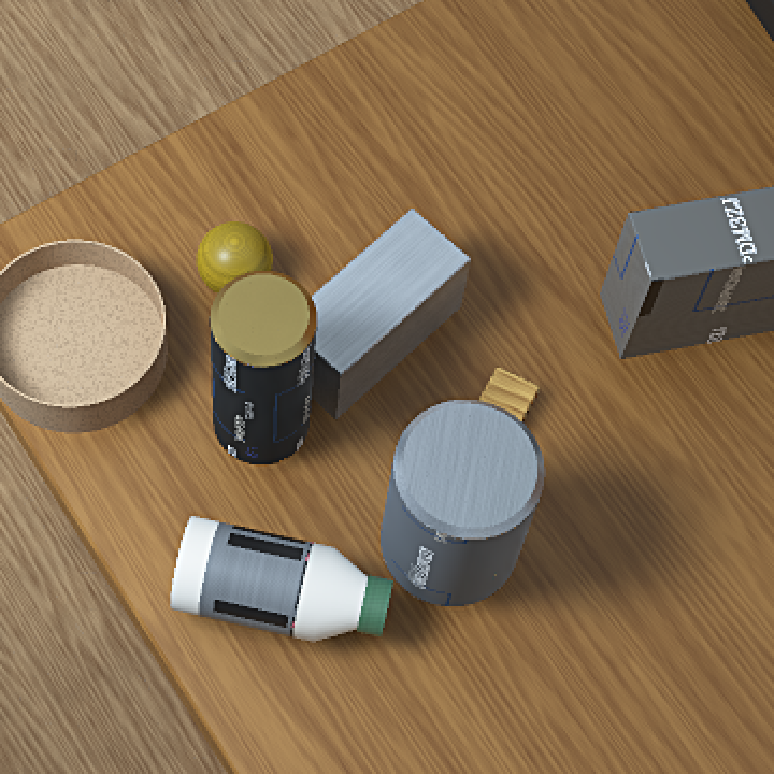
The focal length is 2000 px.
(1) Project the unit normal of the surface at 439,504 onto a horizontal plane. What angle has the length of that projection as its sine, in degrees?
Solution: about 1 degree
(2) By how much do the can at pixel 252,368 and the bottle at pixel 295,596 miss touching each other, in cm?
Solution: about 4.6 cm
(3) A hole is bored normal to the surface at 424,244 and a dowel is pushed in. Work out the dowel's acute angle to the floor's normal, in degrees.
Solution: about 0 degrees
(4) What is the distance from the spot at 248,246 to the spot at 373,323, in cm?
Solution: about 8.9 cm
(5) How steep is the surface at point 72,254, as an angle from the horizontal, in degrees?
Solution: about 88 degrees
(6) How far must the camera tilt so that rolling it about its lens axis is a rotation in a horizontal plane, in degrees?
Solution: about 25 degrees
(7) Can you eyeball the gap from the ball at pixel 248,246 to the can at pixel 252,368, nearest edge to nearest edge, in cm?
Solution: about 4.5 cm
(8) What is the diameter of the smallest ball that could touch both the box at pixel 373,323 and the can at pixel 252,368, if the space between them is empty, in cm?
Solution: about 0.4 cm
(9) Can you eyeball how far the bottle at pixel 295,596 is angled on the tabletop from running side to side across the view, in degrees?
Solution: about 12 degrees
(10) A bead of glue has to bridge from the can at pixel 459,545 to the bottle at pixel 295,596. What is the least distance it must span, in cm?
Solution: about 0.8 cm
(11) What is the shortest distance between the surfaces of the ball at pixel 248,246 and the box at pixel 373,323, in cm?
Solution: about 3.8 cm
